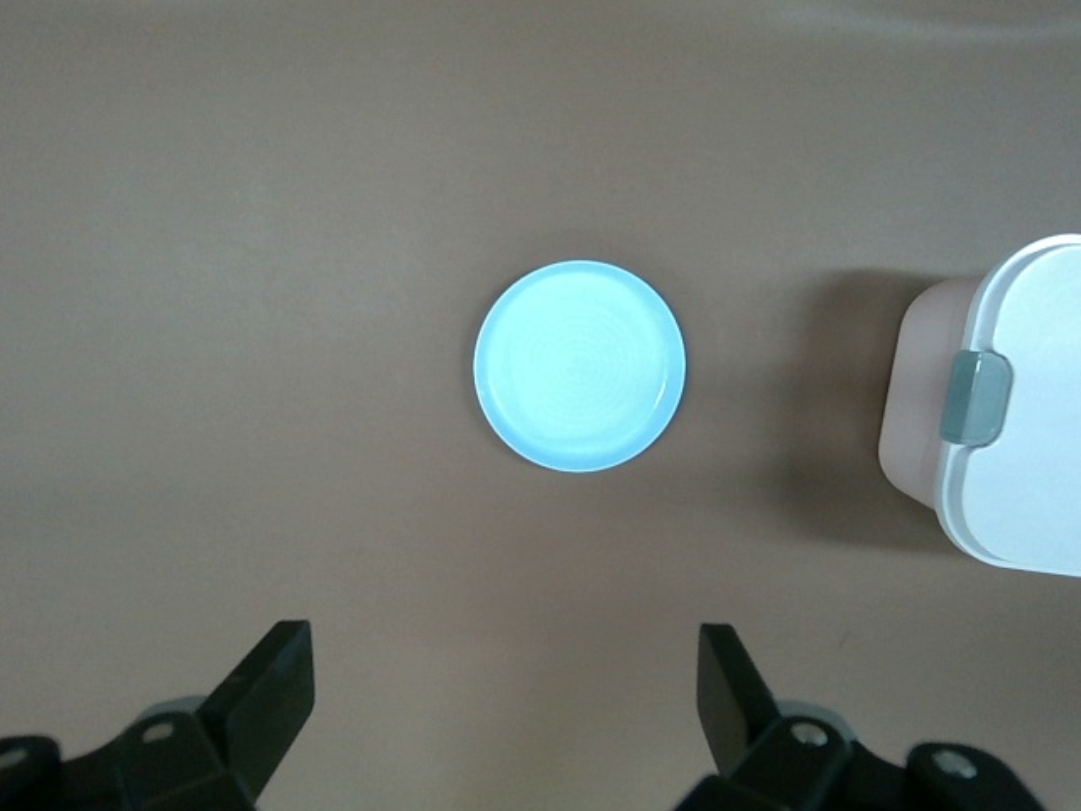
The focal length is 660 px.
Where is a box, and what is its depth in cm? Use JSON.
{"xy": [1014, 490], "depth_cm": 45.9}
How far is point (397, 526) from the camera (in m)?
0.61
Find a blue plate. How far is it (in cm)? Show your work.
Position in the image: (578, 365)
Edges: (504, 442), (655, 291)
Span in pixels = sqrt((655 - 504)^2 + (442 - 291)^2) = 214 px
Real span: about 18.7 cm
Depth = focal length * real span / span in pixels = 660 * 18.7 / 214 = 57.7 cm
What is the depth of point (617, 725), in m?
0.64
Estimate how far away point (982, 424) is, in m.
0.45
